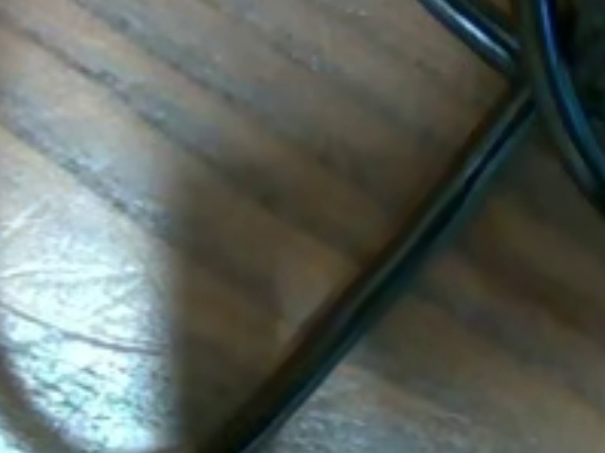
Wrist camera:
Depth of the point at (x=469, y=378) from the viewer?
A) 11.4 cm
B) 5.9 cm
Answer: A
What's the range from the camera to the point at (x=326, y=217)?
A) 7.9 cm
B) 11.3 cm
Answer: B
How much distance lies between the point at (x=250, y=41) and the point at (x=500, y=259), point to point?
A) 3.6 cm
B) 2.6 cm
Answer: A
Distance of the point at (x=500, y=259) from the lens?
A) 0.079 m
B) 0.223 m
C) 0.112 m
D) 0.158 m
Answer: C
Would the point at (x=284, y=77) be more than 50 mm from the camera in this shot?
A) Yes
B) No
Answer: A
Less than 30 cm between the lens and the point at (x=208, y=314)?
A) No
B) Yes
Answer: B
